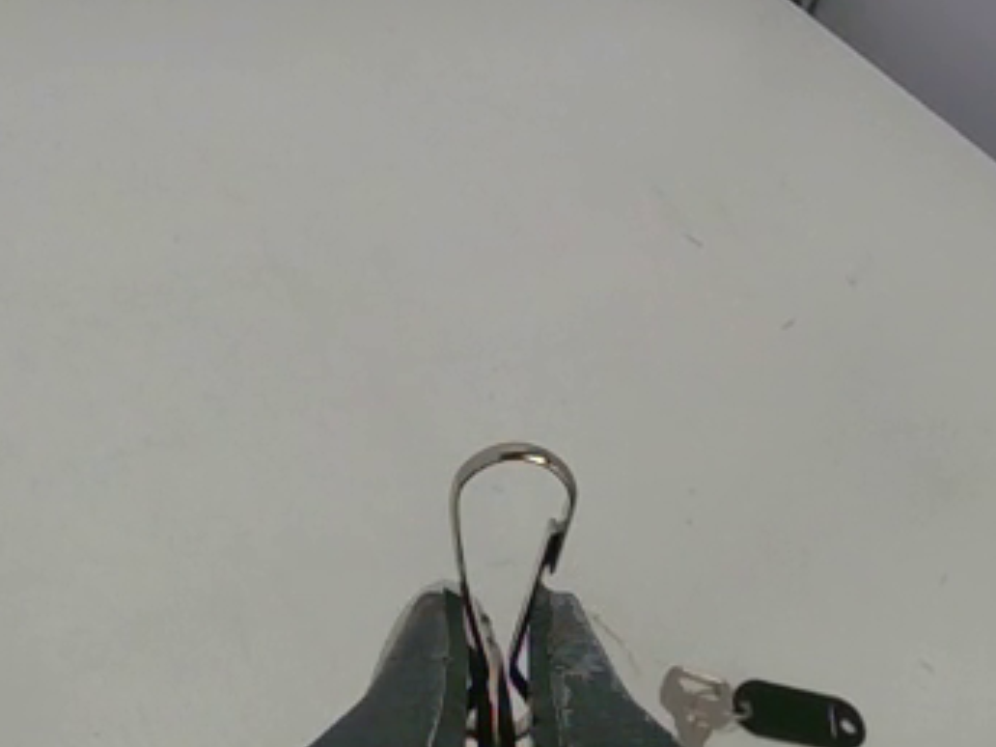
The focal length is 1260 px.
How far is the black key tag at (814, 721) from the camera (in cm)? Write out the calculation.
Actual size ≈ 4.7 cm
Opposite edges: (734, 701), (863, 733)
Size in the image = √((863 - 734)² + (733 - 701)²) = 133 px
Distance from the camera = focal length · actual size / size in the image = 1260 · 4.7 / 133 = 44.5 cm
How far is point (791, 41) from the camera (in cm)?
84.8
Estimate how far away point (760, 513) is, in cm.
49.6
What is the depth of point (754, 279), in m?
0.62
